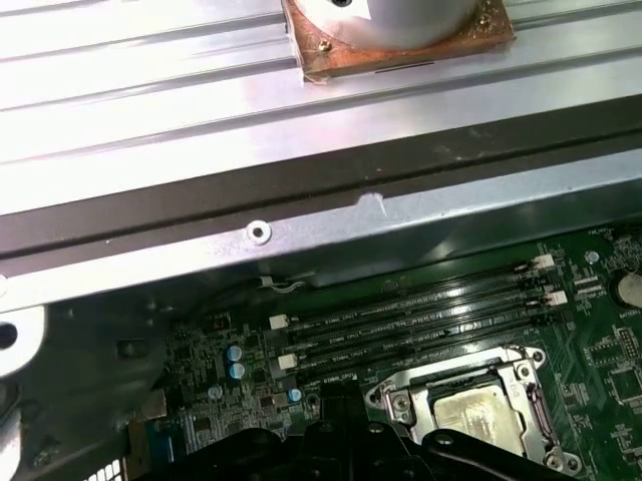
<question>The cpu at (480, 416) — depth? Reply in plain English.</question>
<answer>From where the picture was taken, the cpu at (480, 416) is about 20.4 centimeters away.</answer>
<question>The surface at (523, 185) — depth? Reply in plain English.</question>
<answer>From where the picture was taken, the surface at (523, 185) is about 8.2 centimeters away.</answer>
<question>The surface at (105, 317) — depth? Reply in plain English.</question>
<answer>From where the picture was taken, the surface at (105, 317) is about 12.2 centimeters away.</answer>
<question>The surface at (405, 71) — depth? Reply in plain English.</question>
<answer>From where the picture was taken, the surface at (405, 71) is about 28.4 centimeters away.</answer>
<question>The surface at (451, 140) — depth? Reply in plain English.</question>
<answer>From where the picture was taken, the surface at (451, 140) is about 8.1 centimeters away.</answer>
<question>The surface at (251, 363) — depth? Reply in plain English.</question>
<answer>From where the picture was taken, the surface at (251, 363) is about 21.4 centimeters away.</answer>
